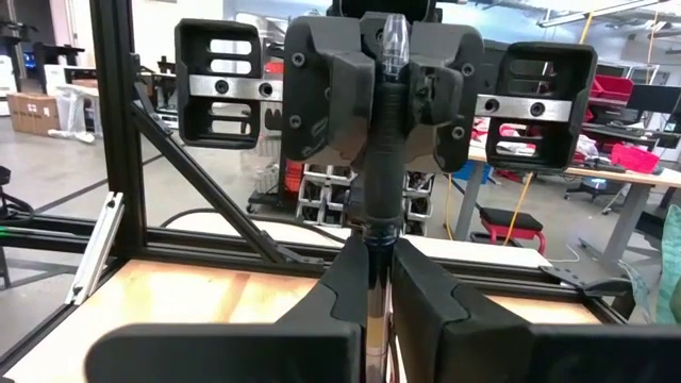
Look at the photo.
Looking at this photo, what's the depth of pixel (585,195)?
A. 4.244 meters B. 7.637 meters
A.
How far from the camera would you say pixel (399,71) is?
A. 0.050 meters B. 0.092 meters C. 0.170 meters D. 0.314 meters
B.
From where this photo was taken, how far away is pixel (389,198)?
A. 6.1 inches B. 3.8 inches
B.
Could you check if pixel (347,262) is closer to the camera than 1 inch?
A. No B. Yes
A.
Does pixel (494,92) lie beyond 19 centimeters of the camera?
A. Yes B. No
B.
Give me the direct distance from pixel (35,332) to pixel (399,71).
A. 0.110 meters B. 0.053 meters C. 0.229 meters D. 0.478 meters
D.
